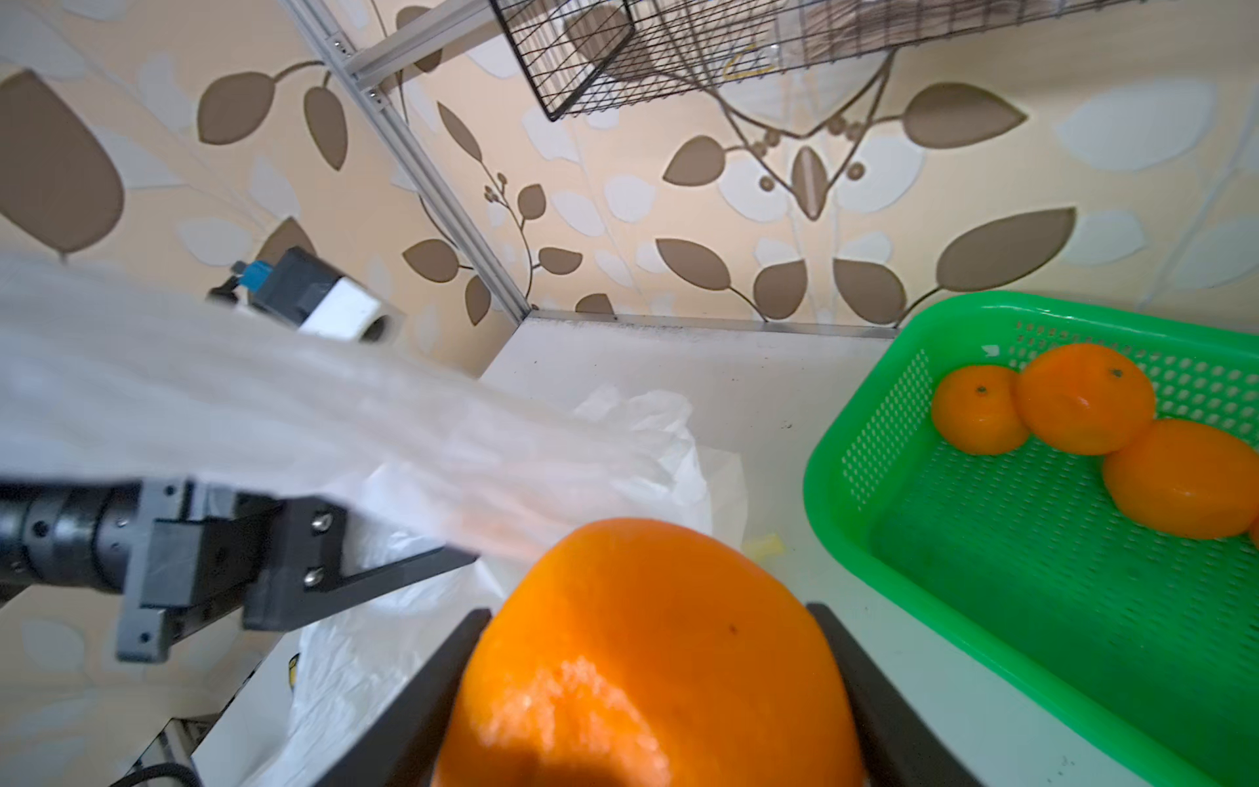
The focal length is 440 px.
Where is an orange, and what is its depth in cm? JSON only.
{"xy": [647, 667], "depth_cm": 6.0}
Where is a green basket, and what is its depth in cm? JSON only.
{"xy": [844, 437], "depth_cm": 36.1}
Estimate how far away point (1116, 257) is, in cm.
38.4
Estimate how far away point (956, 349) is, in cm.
39.9
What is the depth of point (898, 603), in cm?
28.2
